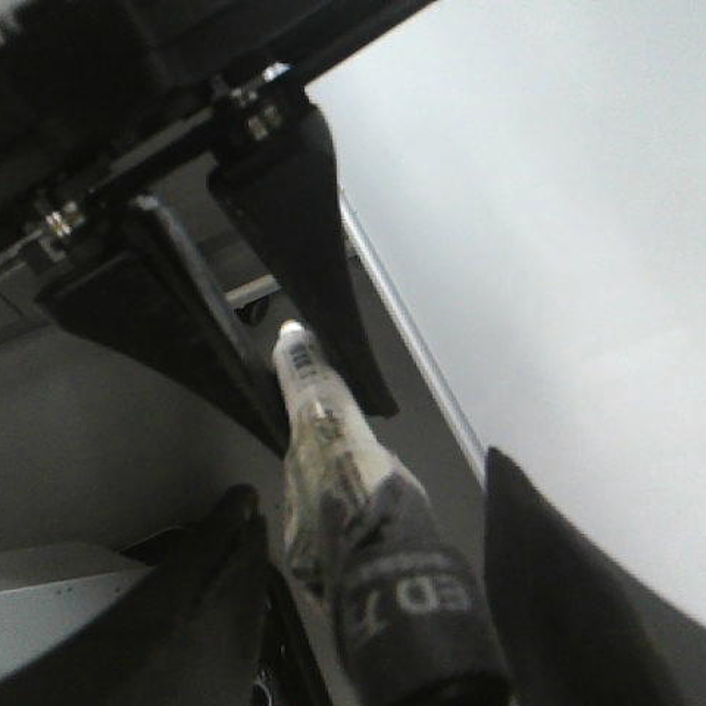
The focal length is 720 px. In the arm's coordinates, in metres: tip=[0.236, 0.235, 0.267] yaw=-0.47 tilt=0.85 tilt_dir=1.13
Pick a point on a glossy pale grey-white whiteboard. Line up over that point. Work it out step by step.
Glossy pale grey-white whiteboard: pixel (593, 187)
Where the gripper would land: (383, 534)
Offset right in the image ≈ 0.103 m
Offset up in the image ≈ 0.207 m
Image right, in the arm's axes = (cos(yaw), sin(yaw)) = (cos(-0.47), sin(-0.47)) = (0.892, -0.453)
Image up, in the arm's axes = (-sin(yaw), cos(yaw)) = (0.453, 0.892)
Move = offset right × image right + offset up × image up = 0.103 × (0.892, -0.453) + 0.207 × (0.453, 0.892) = (0.186, 0.138) m
New position = tip + move = (0.236, 0.235) + (0.186, 0.138) = (0.422, 0.373) m
Distance to move = √(0.186² + 0.138²) = 0.232 m
Lined up before moving (within 0.02 m)? 0.232 ≥ 0.02, so no
